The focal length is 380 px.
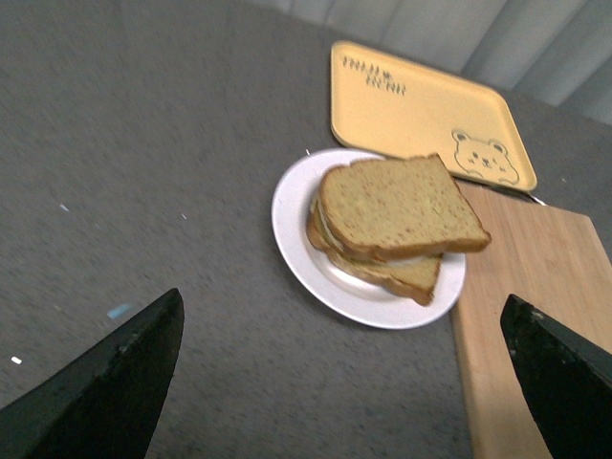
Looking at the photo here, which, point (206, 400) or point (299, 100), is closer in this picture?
point (206, 400)

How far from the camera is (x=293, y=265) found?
0.319m

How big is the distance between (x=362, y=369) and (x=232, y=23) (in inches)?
20.13

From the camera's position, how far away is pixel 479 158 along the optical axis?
1.766ft

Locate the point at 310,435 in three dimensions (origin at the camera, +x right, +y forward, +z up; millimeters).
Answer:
(3, 278, -147)

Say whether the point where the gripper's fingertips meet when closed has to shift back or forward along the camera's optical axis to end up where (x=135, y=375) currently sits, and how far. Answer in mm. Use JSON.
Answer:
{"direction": "back", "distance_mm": 26}

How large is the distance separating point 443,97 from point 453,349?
0.419 meters

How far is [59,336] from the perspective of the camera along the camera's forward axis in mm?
267

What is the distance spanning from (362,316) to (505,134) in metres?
0.454

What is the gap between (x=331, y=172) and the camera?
1.169ft

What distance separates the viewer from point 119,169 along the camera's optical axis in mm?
360

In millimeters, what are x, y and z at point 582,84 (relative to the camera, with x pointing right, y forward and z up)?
(504, 688, 274)

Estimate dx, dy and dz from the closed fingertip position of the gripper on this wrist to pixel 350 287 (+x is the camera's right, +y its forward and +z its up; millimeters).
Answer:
(31, 246, -29)

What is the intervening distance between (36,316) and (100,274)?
0.050 m

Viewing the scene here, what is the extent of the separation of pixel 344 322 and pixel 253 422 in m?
0.113

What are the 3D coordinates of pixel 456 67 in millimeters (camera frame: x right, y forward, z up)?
(267, 670, 297)

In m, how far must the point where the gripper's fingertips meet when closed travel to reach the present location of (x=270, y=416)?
0.212

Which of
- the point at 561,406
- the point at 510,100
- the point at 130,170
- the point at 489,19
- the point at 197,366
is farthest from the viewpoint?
the point at 510,100

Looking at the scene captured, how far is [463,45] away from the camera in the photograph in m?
0.637

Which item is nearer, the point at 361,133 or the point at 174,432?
the point at 174,432

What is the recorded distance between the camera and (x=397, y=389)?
31.9 centimetres

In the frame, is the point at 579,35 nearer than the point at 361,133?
No

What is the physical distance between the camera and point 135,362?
75mm

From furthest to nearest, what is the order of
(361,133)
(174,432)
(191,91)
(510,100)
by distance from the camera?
(510,100) → (361,133) → (191,91) → (174,432)

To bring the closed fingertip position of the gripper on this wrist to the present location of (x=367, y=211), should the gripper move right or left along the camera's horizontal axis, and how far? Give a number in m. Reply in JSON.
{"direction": "right", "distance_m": 0.044}

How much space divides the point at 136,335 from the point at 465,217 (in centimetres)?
32.3

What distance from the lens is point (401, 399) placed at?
1.034ft
